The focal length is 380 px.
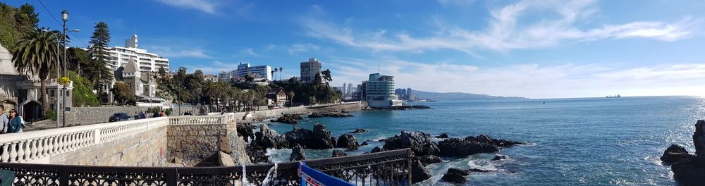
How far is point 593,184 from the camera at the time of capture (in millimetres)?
23719

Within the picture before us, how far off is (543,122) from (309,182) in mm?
78362

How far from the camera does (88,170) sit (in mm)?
4746

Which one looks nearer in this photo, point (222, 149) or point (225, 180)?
point (225, 180)

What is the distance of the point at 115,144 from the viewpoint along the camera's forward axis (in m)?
11.9

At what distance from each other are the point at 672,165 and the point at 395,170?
30.7 metres

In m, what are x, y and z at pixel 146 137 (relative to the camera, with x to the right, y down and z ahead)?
(-8.11, 1.74, 15.11)

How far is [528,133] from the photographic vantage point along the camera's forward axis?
53.9 m

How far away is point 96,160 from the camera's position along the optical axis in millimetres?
10219

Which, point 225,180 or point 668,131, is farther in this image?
point 668,131

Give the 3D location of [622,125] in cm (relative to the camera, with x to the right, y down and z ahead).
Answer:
(4455, 542, 6325)

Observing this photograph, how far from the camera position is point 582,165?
96.6 feet

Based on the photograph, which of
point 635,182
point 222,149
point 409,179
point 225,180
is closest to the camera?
point 225,180

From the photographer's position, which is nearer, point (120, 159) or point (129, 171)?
point (129, 171)

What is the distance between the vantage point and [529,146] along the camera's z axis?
4000cm

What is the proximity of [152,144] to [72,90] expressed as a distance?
107 feet

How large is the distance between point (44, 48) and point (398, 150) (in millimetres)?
34320

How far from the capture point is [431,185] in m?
23.2

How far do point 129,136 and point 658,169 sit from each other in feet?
109

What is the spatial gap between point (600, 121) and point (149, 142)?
8046 cm

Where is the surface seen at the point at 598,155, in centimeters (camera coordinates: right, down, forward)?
(2192, 557, 3416)

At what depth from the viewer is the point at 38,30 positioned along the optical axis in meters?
31.4

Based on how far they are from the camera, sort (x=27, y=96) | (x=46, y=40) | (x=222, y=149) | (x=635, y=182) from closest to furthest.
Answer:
1. (x=222, y=149)
2. (x=635, y=182)
3. (x=46, y=40)
4. (x=27, y=96)
